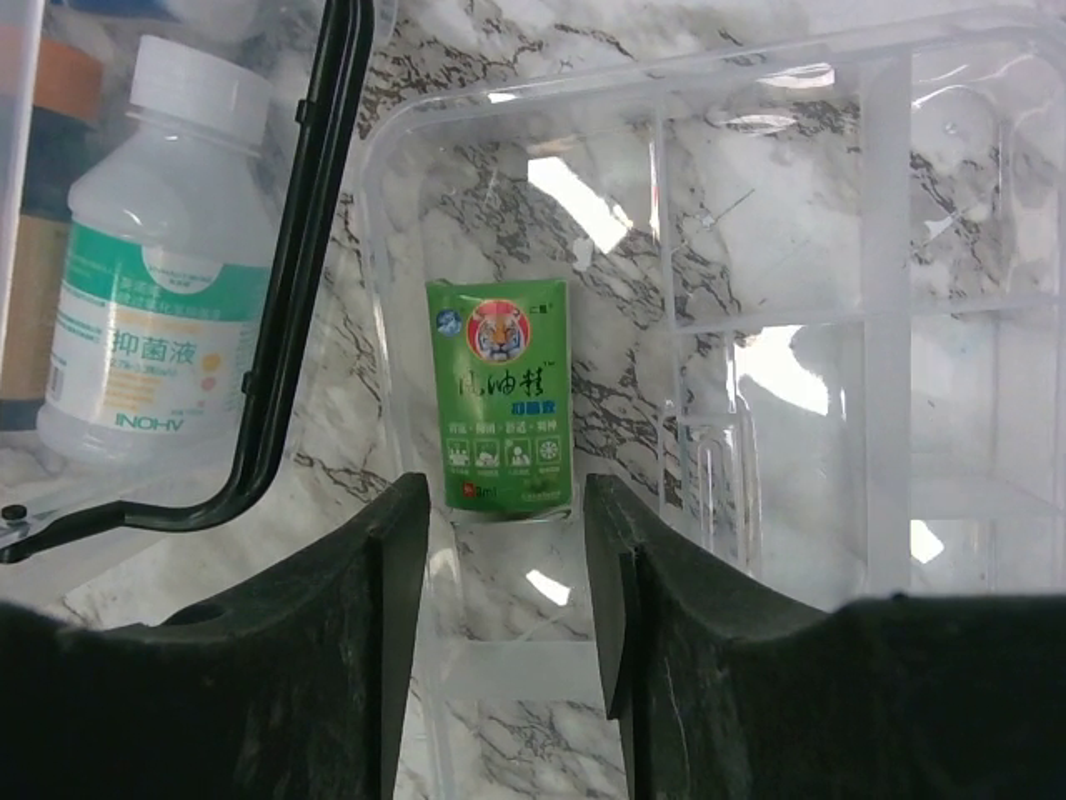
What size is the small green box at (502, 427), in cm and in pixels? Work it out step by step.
Actual size: about 5.6 cm
Endpoints: (496, 284), (506, 514)
Size in pixels = sqrt((506 - 496)^2 + (514 - 284)^2) = 230 px
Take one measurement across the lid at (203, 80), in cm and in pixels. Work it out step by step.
Actual size: about 1.5 cm
Endpoints: (190, 120), (212, 57)
Size in pixels = sqrt((212 - 190)^2 + (120 - 57)^2) = 67 px
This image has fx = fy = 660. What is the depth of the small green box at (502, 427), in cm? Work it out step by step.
Distance from the camera = focal length * actual size / size in pixels = 660 * 5.6 / 230 = 16.1 cm
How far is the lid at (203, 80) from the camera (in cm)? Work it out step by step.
Distance from the camera = focal length * actual size / size in pixels = 660 * 1.5 / 67 = 14.8 cm
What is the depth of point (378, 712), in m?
0.095
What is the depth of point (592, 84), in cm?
16.5
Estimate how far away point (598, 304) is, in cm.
17.4
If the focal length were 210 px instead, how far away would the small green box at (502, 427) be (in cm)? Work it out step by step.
Distance from the camera = focal length * actual size / size in pixels = 210 * 5.6 / 230 = 5.1 cm
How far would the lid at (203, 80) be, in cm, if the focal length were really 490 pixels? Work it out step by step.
Distance from the camera = focal length * actual size / size in pixels = 490 * 1.5 / 67 = 11.0 cm
